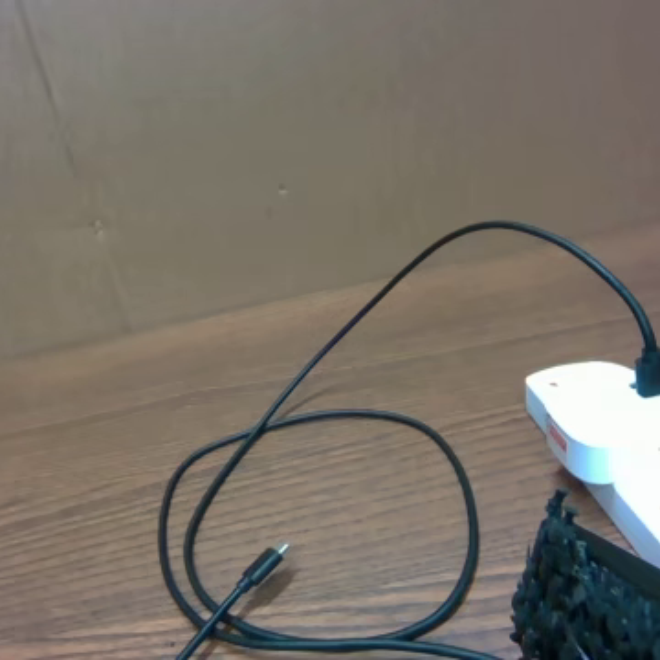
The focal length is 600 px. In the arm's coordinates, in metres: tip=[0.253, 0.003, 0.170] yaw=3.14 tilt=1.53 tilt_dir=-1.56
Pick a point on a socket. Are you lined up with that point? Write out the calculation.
Socket: pixel (655, 457)
Where the gripper would land if it went straight down: below the image
Gap right in the image: about 0.161 m
Gap up in the image: about 0.150 m
Image right, in the arm's axes = (cos(yaw), sin(yaw)) = (cos(3.14), sin(3.14)) = (-1.000, 0.002)
Image up, in the arm's axes = (-sin(yaw), cos(yaw)) = (-0.002, -1.000)
Move = gap right * image right + gap up * image up = 0.161 * (-1.000, 0.002) + 0.150 * (-0.002, -1.000) = (-0.161, -0.150) m
Target = tip + move = (0.253, 0.003) + (-0.161, -0.150) = (0.092, -0.147) m
Length of the move = sqrt((-0.161)^2 + (-0.150)^2) = 0.220 m
Lined up (within 0.02 m)? 0.220 >= 0.02, so no
